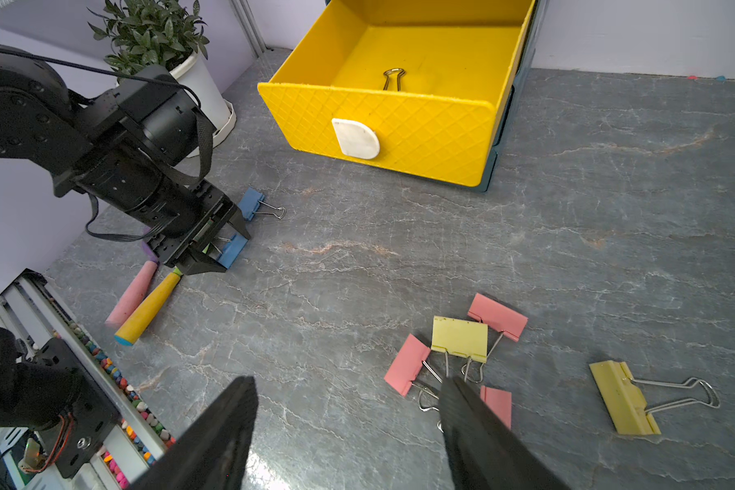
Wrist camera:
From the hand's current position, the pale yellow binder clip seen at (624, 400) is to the right.
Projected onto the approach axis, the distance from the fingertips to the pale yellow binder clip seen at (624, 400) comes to 3.4 inches.
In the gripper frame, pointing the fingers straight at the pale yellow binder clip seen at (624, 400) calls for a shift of 9.0 inches right and 4.9 inches down.
